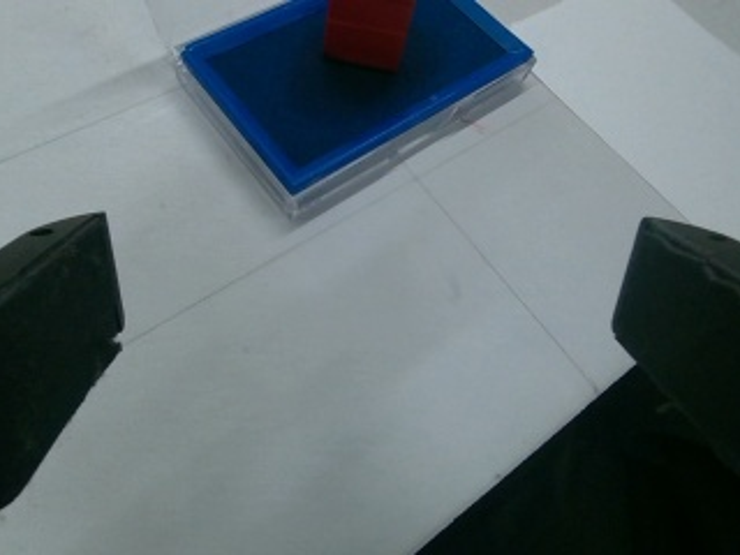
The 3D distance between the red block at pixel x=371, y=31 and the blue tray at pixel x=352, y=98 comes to 26 mm.
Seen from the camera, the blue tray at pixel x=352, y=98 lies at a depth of 206 mm.
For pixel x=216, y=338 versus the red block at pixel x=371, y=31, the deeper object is the red block at pixel x=371, y=31.
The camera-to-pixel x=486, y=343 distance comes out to 187 mm.
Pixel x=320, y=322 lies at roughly 179 mm from the camera.
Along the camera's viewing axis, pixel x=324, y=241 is 193 mm out.
